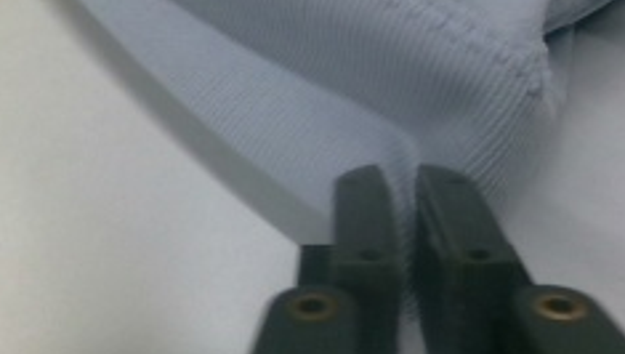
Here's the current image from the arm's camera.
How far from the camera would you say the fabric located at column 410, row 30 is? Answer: Around 0.095 meters
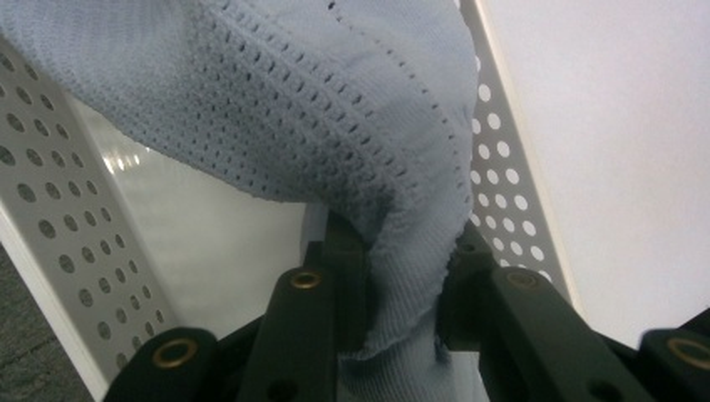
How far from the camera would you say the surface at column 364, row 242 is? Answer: Around 0.086 meters
